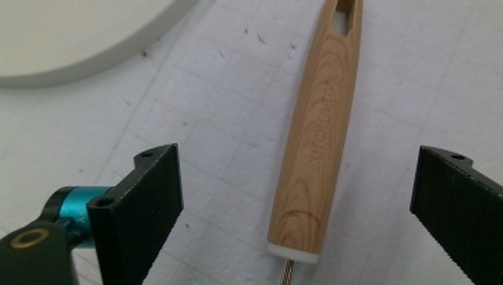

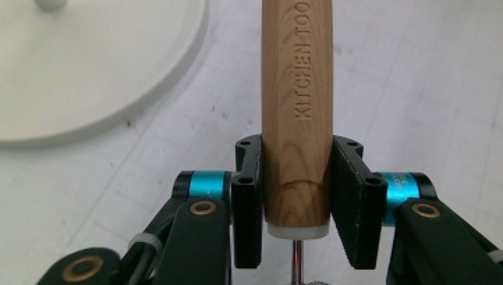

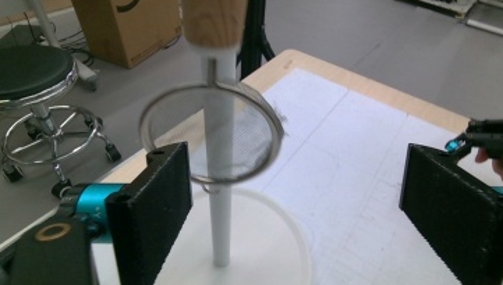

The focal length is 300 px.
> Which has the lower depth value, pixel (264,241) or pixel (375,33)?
Pixel (264,241)
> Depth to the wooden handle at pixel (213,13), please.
0.140 meters
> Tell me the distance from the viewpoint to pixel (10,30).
2.100 meters
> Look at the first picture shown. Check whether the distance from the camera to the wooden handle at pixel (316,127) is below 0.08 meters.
No
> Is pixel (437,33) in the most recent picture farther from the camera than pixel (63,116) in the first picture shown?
Yes
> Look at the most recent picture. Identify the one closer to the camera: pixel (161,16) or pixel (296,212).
Pixel (296,212)
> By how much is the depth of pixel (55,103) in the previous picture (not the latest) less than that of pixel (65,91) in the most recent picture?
0.810 meters
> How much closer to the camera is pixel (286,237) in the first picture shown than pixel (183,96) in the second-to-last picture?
0.088 meters
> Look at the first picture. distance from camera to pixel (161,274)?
0.132 meters
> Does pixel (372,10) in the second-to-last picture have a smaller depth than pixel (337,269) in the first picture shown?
No
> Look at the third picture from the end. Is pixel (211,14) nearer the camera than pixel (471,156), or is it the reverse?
Pixel (471,156)
